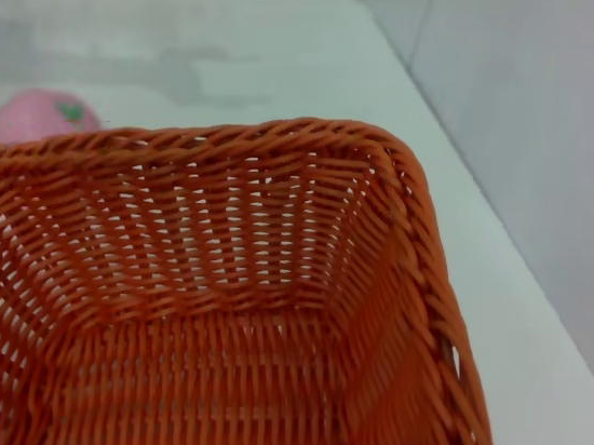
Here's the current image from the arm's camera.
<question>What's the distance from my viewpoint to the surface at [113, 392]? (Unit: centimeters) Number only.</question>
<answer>31.6</answer>
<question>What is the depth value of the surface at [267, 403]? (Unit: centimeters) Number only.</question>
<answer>31.9</answer>
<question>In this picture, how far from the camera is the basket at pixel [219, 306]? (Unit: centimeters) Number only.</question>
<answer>35.9</answer>
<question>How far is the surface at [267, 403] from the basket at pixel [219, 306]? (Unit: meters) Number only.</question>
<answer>0.064</answer>
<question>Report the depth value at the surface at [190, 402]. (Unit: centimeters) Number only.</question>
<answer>31.5</answer>
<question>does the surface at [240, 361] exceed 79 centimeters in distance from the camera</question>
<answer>No</answer>
